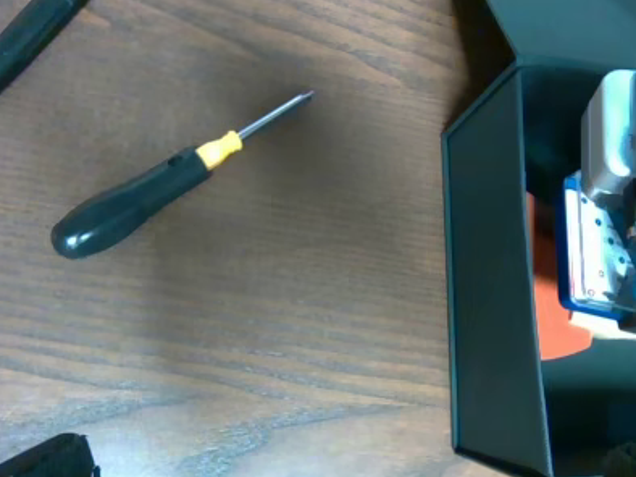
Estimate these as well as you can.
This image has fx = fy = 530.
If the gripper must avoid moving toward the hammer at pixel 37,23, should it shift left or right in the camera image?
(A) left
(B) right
(B) right
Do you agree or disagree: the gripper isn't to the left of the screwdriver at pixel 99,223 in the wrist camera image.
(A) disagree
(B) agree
(B) agree
